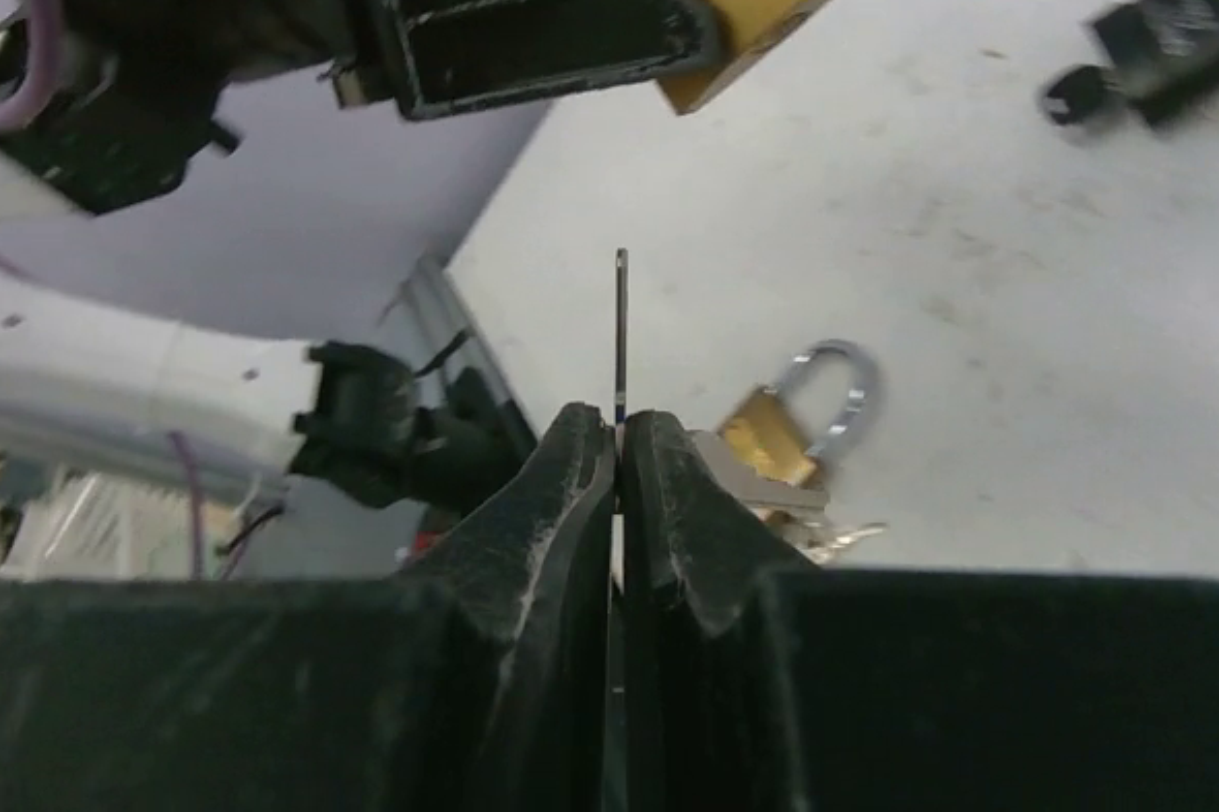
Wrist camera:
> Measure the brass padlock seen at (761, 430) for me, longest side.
78 millimeters
